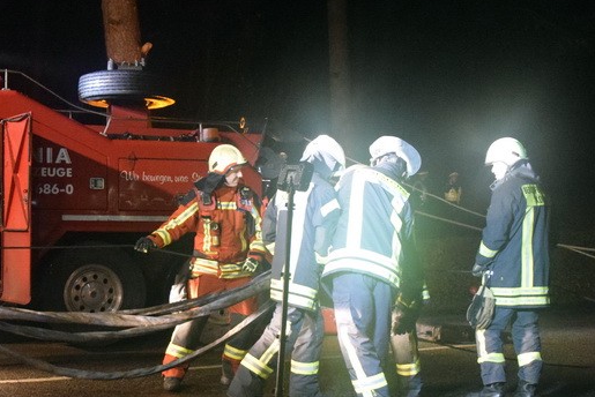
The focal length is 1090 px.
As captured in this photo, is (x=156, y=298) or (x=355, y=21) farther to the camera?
(x=355, y=21)

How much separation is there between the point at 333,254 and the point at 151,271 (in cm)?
536

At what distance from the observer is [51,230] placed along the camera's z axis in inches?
461

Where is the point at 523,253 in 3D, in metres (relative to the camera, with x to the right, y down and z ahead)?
(1.64, 0.41, 8.15)

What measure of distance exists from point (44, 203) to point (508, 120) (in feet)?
51.3

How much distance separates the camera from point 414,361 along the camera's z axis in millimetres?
8078

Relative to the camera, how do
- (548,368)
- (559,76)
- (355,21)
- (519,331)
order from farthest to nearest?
(559,76) → (355,21) → (548,368) → (519,331)

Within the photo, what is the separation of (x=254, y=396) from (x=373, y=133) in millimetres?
15787

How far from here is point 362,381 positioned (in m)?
6.99

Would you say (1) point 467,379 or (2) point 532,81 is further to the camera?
(2) point 532,81

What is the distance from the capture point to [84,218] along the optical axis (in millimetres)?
11931

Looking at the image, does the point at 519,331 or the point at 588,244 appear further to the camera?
the point at 588,244

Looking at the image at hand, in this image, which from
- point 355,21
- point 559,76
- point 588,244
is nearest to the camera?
point 355,21

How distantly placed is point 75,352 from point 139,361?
0.99m

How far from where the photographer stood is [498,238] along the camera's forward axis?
8.13 meters

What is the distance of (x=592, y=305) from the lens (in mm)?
18043

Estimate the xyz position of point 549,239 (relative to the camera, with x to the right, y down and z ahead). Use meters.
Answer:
(1.87, 0.31, 8.38)

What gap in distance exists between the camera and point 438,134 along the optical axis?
24.5m

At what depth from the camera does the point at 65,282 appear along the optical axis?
11.6 m

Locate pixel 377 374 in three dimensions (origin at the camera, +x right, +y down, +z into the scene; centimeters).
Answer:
(51, 113, 699)

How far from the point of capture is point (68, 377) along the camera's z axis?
8.05 metres

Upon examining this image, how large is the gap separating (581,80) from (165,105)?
1497cm

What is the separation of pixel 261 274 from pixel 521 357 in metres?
2.04
